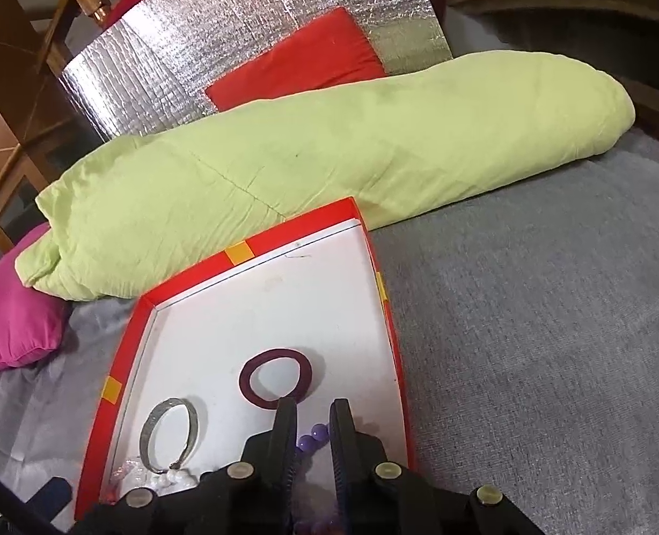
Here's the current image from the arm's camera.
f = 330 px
[request] How far back from the lens is the surface at x=92, y=267 in millimeters? Return JSON.
[reply] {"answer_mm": 324}
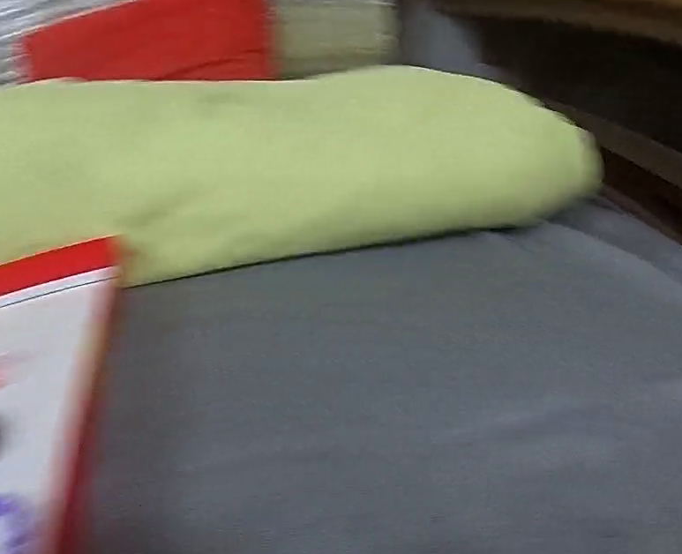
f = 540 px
[request] How far back from the lens is the surface at x=312, y=121 in millimeters? Return JSON.
[reply] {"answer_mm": 355}
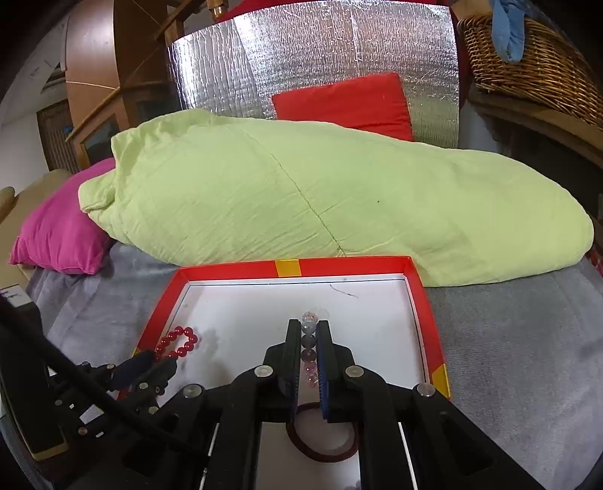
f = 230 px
[request] How far back from the lens is the surface at x=178, y=150 in millimeters? Return JSON.
[reply] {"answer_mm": 229}
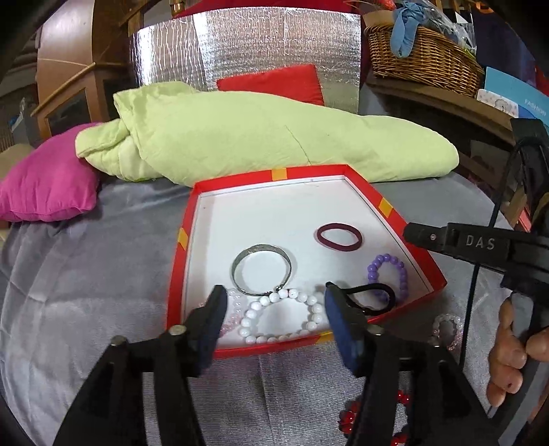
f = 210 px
[request] How far back from the lens is the surface at x=169, y=257 in millimeters? Return JSON.
[reply] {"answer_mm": 247}
